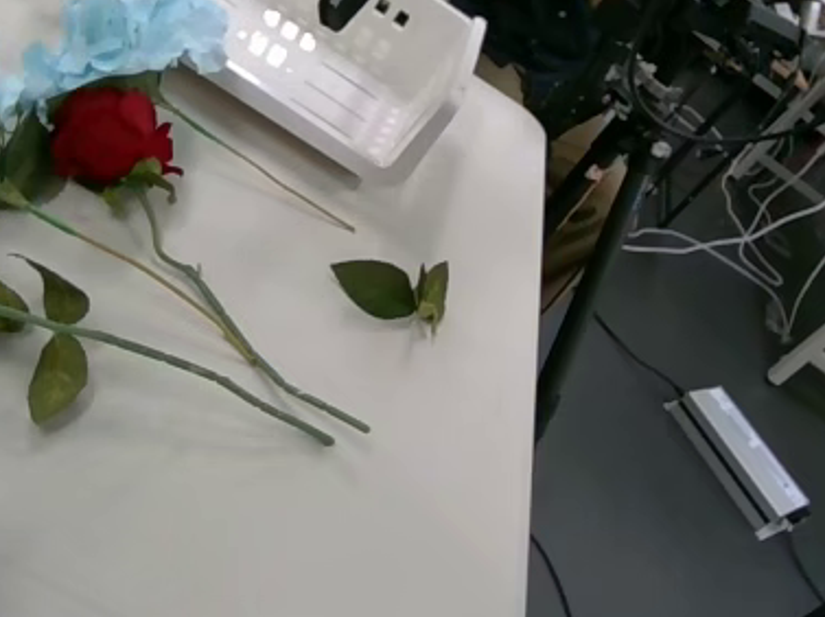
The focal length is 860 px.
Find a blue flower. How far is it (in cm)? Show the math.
Pixel: (101, 31)
Opposite edges: (27, 49), (225, 14)
Size in pixels = √((225 − 27)² + (49 − 14)²) = 201 px
Actual size ≈ 14.7 cm
Depth = focal length × actual size / size in pixels = 860 × 14.7 / 201 = 62.9 cm
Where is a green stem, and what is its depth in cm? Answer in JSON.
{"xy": [195, 278], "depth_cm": 58.9}
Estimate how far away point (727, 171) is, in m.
3.84
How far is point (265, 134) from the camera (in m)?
0.78
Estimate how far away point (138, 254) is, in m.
0.59
